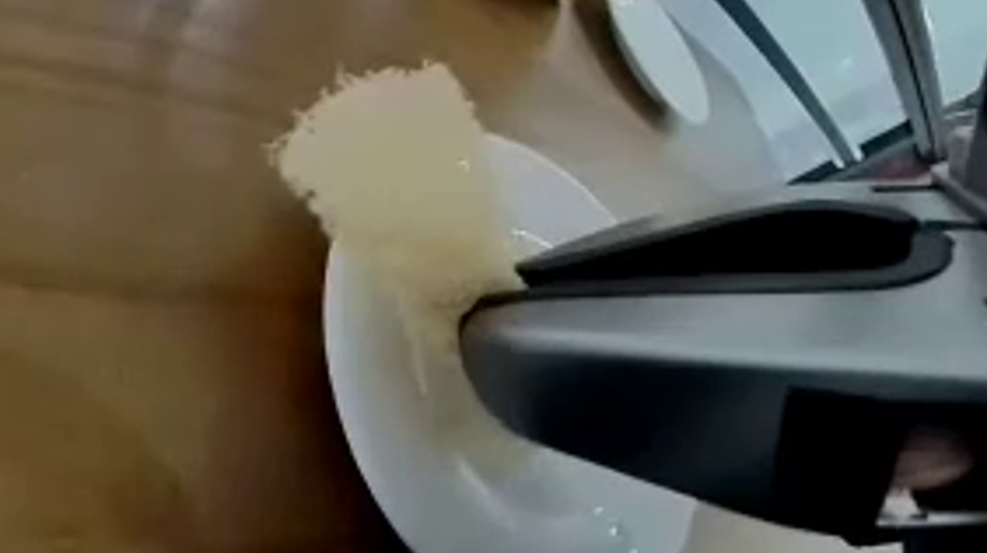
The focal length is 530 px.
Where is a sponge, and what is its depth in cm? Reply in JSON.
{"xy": [397, 176], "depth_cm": 9.4}
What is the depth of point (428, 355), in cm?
11.4
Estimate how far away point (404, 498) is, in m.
0.109
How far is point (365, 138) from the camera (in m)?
0.093
